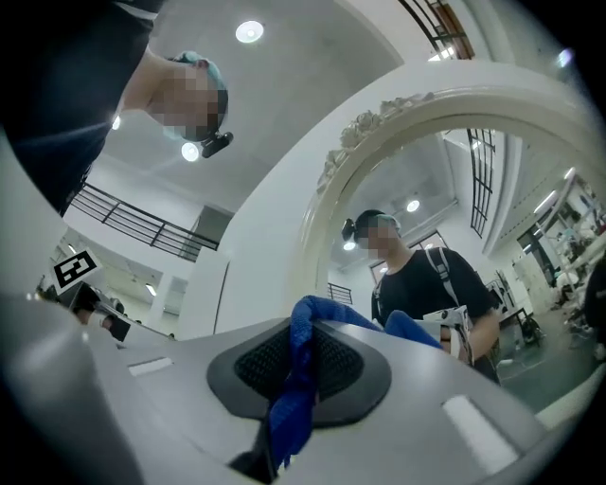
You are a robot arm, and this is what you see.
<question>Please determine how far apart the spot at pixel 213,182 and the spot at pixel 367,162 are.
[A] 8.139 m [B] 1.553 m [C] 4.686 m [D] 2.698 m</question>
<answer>[C] 4.686 m</answer>
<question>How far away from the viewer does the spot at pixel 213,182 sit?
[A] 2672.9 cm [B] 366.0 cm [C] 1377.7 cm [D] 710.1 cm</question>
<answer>[B] 366.0 cm</answer>
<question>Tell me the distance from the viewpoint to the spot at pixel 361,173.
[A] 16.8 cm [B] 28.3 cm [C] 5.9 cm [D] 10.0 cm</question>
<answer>[B] 28.3 cm</answer>
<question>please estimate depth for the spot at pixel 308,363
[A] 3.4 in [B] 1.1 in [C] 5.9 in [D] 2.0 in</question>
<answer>[A] 3.4 in</answer>
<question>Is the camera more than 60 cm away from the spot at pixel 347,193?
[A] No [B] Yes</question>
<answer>[A] No</answer>
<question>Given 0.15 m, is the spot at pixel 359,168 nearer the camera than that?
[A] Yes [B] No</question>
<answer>[B] No</answer>
